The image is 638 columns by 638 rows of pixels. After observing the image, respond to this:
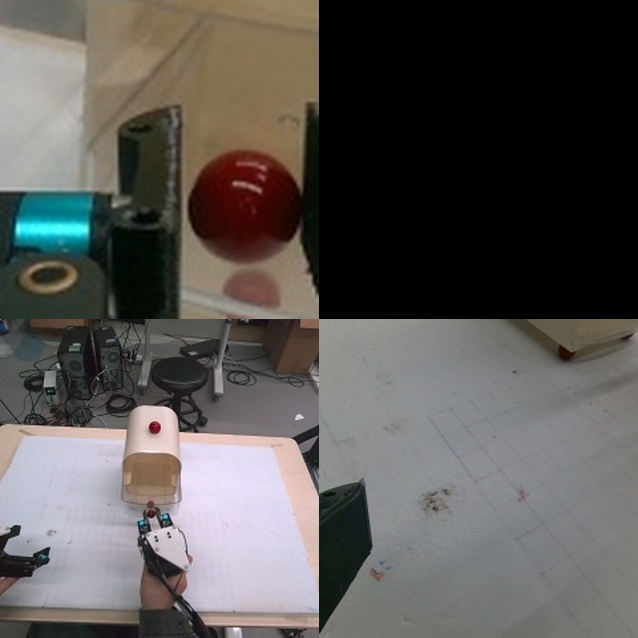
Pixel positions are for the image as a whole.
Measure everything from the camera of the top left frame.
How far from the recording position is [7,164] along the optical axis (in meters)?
0.16

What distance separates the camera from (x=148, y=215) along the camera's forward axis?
8.0 centimetres

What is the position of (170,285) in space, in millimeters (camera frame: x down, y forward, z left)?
(14, 78, -1)

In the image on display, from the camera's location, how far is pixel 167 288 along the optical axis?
3.06 inches

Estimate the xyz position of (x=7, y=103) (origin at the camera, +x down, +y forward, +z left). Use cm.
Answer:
(-1.2, 14.9, 3.2)

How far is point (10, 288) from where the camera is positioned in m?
0.07

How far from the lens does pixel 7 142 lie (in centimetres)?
15.3

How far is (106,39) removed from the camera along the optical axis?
0.12 meters

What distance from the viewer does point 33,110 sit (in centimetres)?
14.5

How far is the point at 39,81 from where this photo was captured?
0.14 meters

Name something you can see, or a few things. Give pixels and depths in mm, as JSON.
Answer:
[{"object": "glossy red ball knob", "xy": [247, 205], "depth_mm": 102}]
